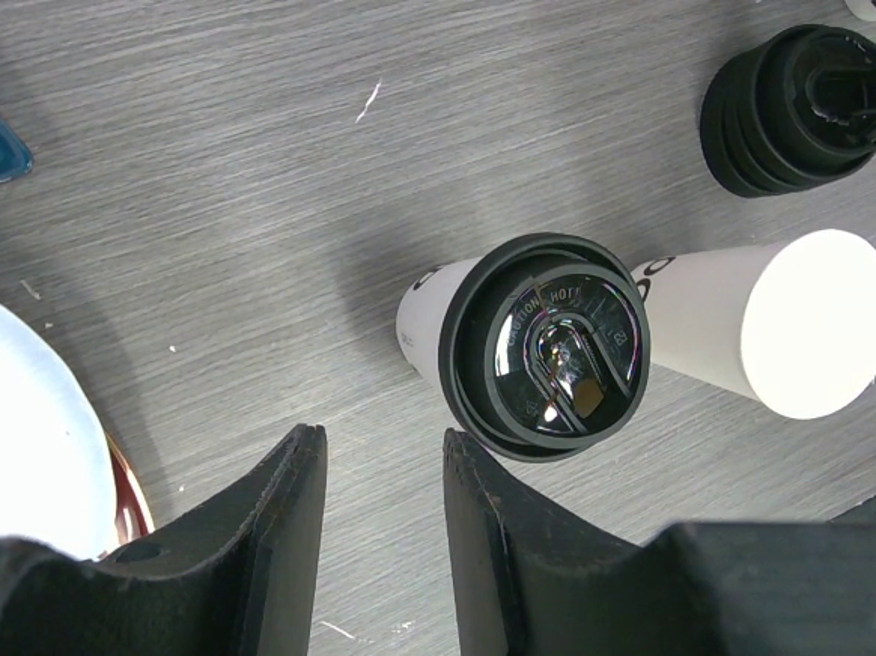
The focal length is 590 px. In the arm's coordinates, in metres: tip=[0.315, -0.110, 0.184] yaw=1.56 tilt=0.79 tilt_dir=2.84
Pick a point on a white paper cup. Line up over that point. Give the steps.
White paper cup: at (771, 324)
Where the gripper would land: (296, 359)
Offset right in the image ~ 0.193 m
Offset up in the image ~ 0.021 m
Image right, in the arm's axes = (cos(yaw), sin(yaw)) = (cos(1.56), sin(1.56)) = (0.011, 1.000)
Image up, in the arm's axes = (-sin(yaw), cos(yaw)) = (-1.000, 0.011)
Move = offset right * image right + offset up * image up = 0.193 * (0.011, 1.000) + 0.021 * (-1.000, 0.011) = (-0.019, 0.193) m
Target = tip + move = (0.315, -0.110) + (-0.019, 0.193) = (0.296, 0.083) m
Distance to move = sqrt((-0.019)**2 + 0.193**2) = 0.194 m
Lined up already (within 0.02 m)? 0.194 >= 0.02, so no
